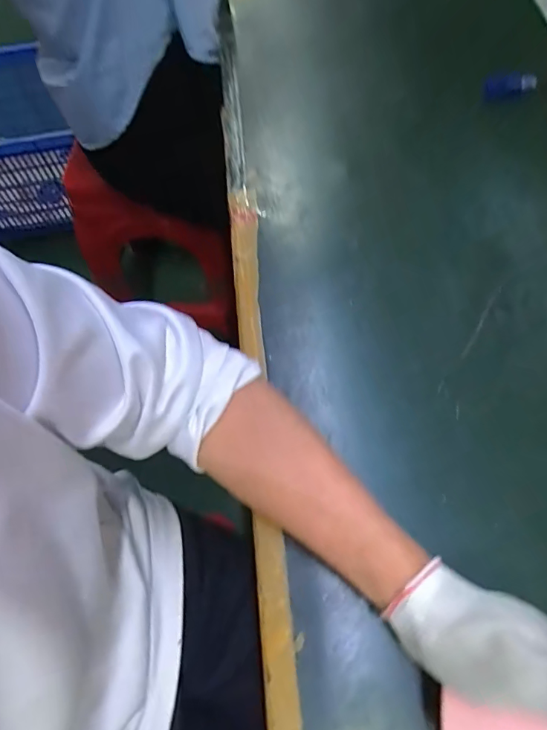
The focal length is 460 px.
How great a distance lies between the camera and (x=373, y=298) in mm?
405

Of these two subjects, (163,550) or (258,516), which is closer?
(258,516)

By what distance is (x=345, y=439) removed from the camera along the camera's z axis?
354 millimetres

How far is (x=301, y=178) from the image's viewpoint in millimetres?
457

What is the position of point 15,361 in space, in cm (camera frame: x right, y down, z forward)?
(-11.8, -0.1, 21.4)

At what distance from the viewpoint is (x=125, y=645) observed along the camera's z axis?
365mm

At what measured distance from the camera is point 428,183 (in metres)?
0.451

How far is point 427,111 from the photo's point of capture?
532 mm

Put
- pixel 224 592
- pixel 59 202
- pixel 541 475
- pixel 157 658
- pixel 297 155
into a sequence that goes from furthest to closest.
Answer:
pixel 59 202, pixel 297 155, pixel 224 592, pixel 157 658, pixel 541 475

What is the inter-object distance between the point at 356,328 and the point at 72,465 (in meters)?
0.242

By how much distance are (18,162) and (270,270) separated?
103.3cm

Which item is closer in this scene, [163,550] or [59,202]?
[163,550]

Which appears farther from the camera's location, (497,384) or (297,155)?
(297,155)

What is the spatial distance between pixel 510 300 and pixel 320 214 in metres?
0.185

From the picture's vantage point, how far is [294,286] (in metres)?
0.412

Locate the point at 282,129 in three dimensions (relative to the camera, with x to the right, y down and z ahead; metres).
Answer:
(0.010, -0.245, 0.491)

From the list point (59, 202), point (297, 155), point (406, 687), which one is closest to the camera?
point (406, 687)

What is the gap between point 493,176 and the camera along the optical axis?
17.78 inches

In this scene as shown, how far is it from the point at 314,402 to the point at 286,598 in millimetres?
145

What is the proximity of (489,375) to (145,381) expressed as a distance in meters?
0.264

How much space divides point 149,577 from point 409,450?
0.256 m

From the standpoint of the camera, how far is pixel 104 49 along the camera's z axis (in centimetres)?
54.7

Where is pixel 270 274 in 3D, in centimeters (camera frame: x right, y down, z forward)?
(-0.2, -8.1, 41.8)
